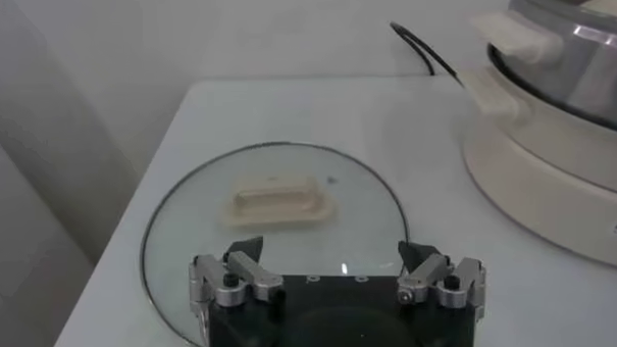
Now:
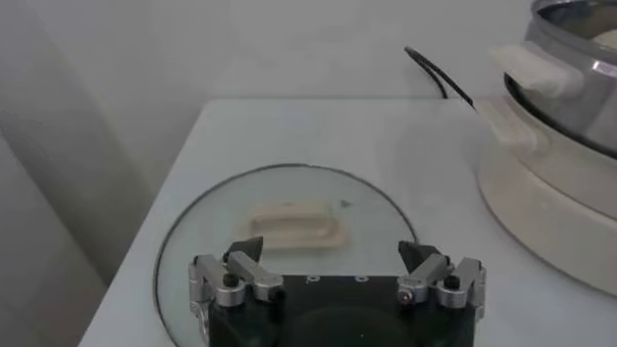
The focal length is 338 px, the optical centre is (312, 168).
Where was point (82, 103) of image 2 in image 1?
[61, 87]
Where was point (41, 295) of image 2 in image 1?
[30, 283]
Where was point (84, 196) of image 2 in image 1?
[69, 183]
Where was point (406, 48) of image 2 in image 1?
[391, 23]
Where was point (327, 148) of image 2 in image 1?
[314, 126]
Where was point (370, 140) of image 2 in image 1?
[357, 117]
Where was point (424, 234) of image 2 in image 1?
[411, 208]
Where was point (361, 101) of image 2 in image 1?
[348, 79]
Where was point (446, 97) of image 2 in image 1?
[433, 74]
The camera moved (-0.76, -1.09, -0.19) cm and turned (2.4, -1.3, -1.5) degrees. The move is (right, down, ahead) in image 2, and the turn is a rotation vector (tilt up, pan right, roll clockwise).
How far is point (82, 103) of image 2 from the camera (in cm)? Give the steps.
Same point in image 1: (61, 87)
Lens distortion: small
With the camera's turn undone = (61, 87) rotated by (-2.4, 1.3, 1.5) degrees = (77, 97)
Disparity in y = 97 − 103 = -6 px, too small to triangulate
Estimated depth ≈ 57.3 cm
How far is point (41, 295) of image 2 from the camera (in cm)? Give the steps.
Same point in image 1: (30, 283)
Lens distortion: small
With the camera's turn undone = (30, 283) rotated by (-2.4, 1.3, 1.5) degrees = (36, 289)
Disparity in y = 289 − 295 = -6 px, too small to triangulate
Estimated depth ≈ 57.3 cm
